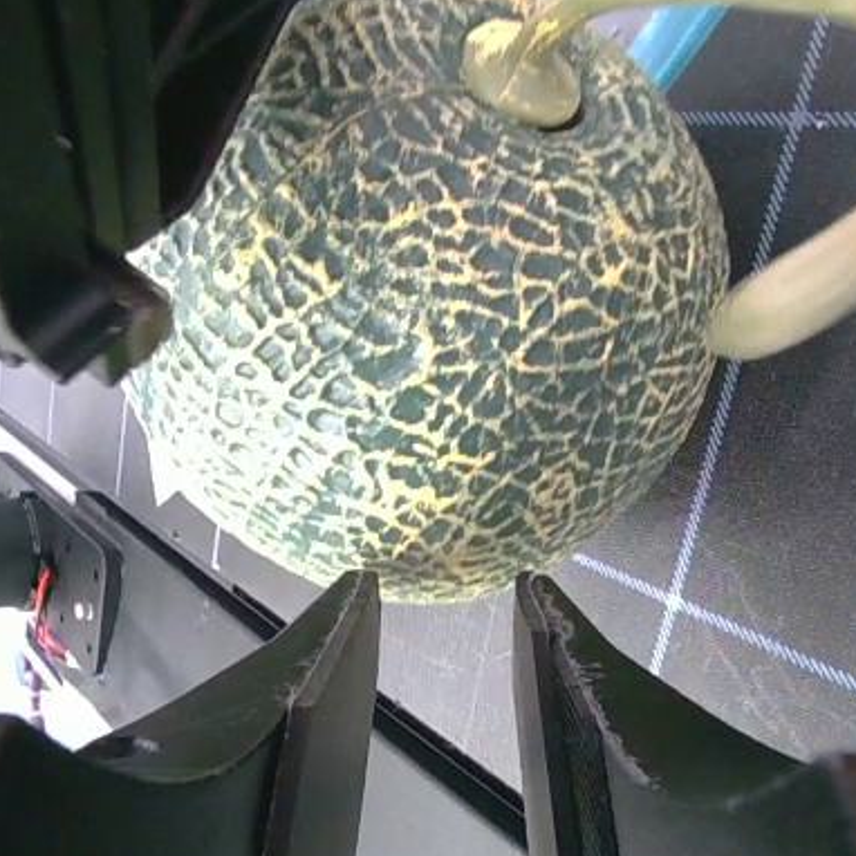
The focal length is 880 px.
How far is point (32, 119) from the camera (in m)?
0.067
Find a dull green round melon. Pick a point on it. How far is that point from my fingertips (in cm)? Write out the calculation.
Where the fingertips would meet: pixel (441, 593), depth ≈ 14.9 cm
Dull green round melon: pixel (433, 364), depth ≈ 12.8 cm
Ahead = object depth - fingertip depth = 12.8 - 14.9 = -2.1 cm
Right of the fingertips ≈ -0.1 cm
Down from the fingertips ≈ -3.6 cm
Straight-line distance = √(ahead² + right² + down²) = √((-2.1)² + (-0.1)² + (-3.6)²) = 4.2 cm
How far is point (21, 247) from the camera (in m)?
0.076
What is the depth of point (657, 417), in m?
0.150
